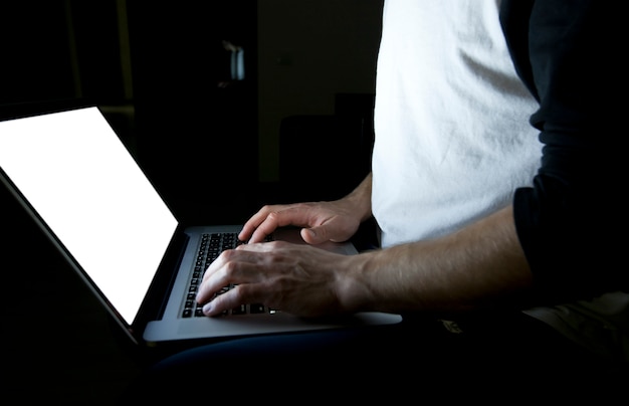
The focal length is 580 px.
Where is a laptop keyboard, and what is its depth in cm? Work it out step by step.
Location: (202, 264)
Opposite edges: (212, 233), (223, 315)
Span in pixels = √((223 - 212)² + (315 - 233)²) = 83 px
Actual span ≈ 12.5 cm
Distance = focal length · actual span / span in pixels = 580 · 12.5 / 83 = 87.3 cm
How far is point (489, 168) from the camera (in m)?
0.702
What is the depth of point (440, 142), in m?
0.753
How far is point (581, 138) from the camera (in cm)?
56.5
